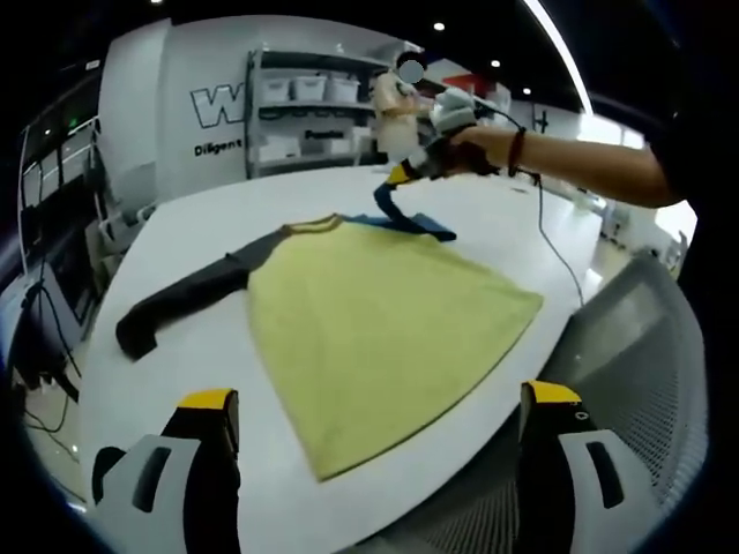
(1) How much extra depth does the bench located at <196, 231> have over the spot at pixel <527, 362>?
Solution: About 249 millimetres
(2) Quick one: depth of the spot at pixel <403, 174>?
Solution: About 378 millimetres
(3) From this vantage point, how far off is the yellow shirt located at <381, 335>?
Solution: About 257 millimetres
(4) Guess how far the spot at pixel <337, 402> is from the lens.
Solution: About 188 millimetres
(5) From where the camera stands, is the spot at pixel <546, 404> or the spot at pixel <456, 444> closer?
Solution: The spot at pixel <546, 404>
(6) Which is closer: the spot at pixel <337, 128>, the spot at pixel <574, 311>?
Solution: The spot at pixel <574, 311>
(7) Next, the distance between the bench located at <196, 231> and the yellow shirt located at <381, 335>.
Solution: About 520 millimetres
